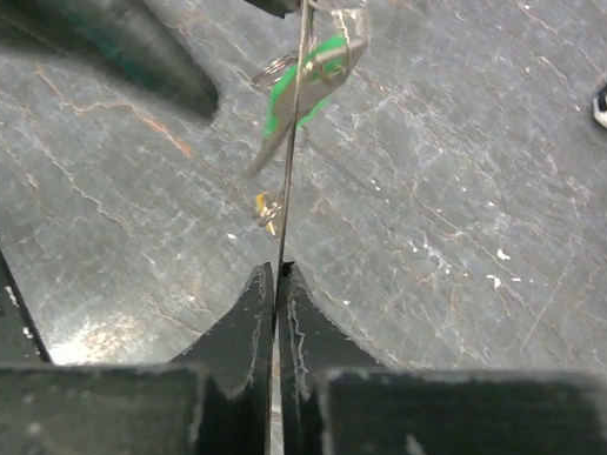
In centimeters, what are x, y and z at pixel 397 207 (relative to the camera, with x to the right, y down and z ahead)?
(7.9, -1.7, 43.6)

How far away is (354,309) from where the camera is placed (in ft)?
1.321

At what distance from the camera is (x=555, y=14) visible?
0.530 m

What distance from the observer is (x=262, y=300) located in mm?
111

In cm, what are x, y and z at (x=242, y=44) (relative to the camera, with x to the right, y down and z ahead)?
(-5.7, -17.2, 47.0)

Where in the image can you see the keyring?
[268, 213]

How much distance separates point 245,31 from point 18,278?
0.294 m

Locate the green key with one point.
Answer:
[315, 68]

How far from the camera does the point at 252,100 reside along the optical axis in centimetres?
45.2

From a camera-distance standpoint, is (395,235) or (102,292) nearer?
(102,292)

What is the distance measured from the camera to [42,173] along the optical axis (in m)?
0.405

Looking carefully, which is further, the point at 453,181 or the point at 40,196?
the point at 453,181

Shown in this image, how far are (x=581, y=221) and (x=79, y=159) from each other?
435 millimetres

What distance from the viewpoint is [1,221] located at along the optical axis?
38.8cm

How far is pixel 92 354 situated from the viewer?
1.201 ft

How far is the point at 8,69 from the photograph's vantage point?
431 mm

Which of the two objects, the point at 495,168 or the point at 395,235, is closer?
the point at 395,235

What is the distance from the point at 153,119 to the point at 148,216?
3.54 inches
